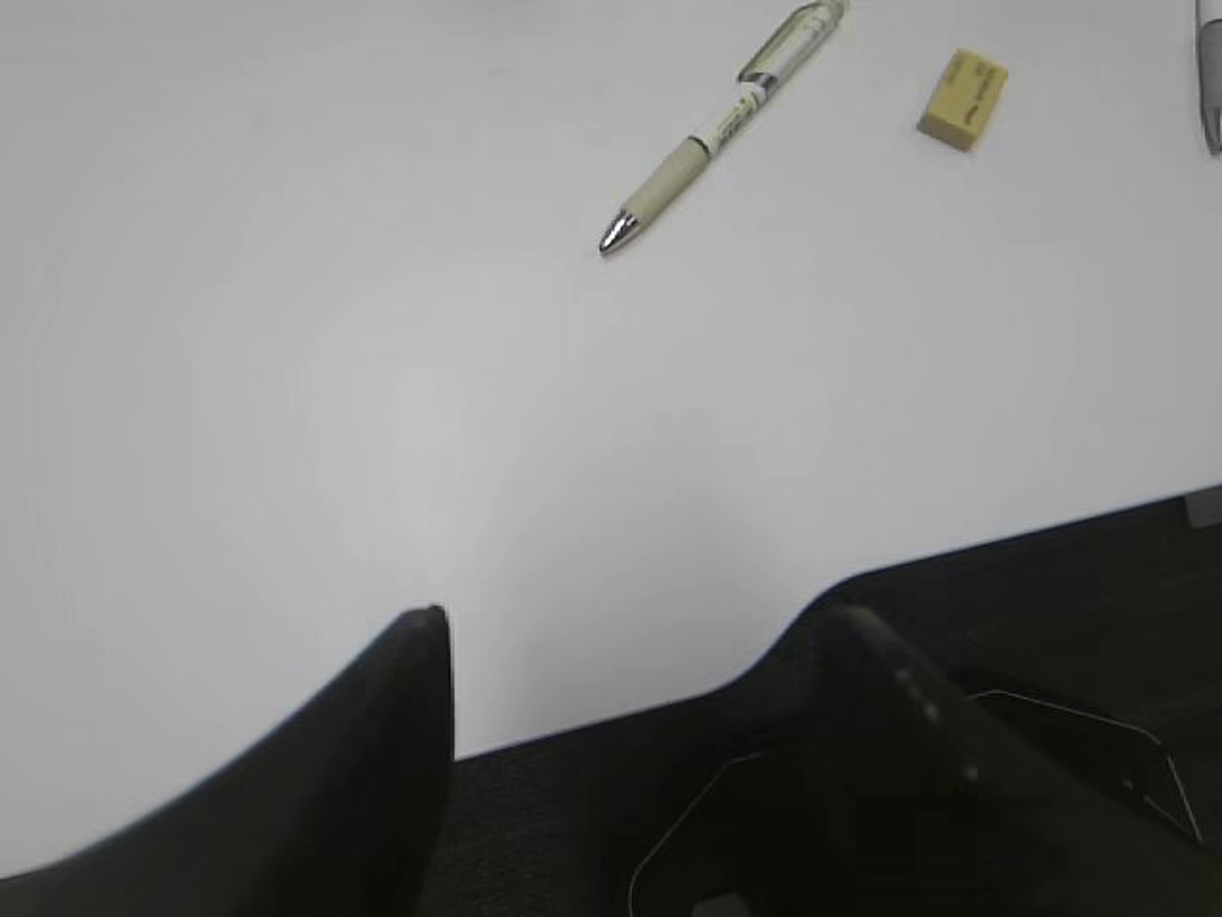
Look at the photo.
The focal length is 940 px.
If the eraser were pushed a little toward the left edge of the frame, would it get farther from the centre? Format: JSON
Answer: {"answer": "no"}
If only the left half of the picture were blacked out, would the eraser be mostly blacked out too? Format: JSON
Answer: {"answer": "no"}
